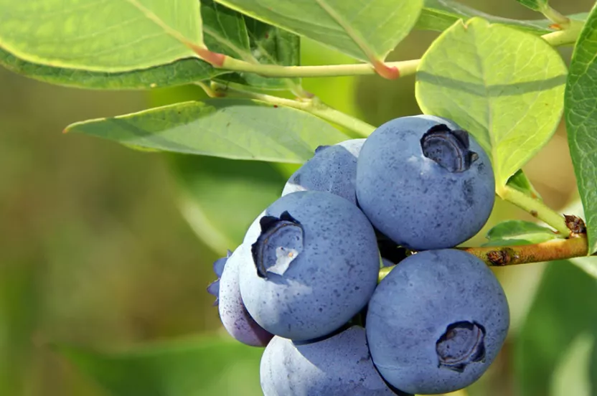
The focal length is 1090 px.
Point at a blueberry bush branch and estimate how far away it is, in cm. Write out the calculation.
Pixel: (359, 69)
Endpoints: (207, 60), (574, 40)
Size in the image = √((574 - 207)² + (60 - 40)²) = 368 px
Actual size ≈ 4.4 cm
Distance from the camera = focal length × actual size / size in the image = 1090 × 4.4 / 368 = 13.0 cm
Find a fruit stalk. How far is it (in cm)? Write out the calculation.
Pixel: (301, 104)
Endpoints: (197, 82), (374, 127)
Size in the image = √((374 - 197)² + (127 - 82)²) = 183 px
Actual size ≈ 2.4 cm
Distance from the camera = focal length × actual size / size in the image = 1090 × 2.4 / 183 = 14.3 cm
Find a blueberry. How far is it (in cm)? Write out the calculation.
Pixel: (309, 265)
Endpoints: (275, 333), (342, 198)
Size in the image = √((342 - 275)² + (333 - 198)²) = 151 px
Actual size ≈ 1.5 cm
Distance from the camera = focal length × actual size / size in the image = 1090 × 1.5 / 151 = 10.8 cm
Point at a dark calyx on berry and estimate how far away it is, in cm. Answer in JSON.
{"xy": [277, 244], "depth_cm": 11.1}
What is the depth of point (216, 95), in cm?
14.5
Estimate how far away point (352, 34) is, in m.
0.124
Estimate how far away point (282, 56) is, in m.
0.145
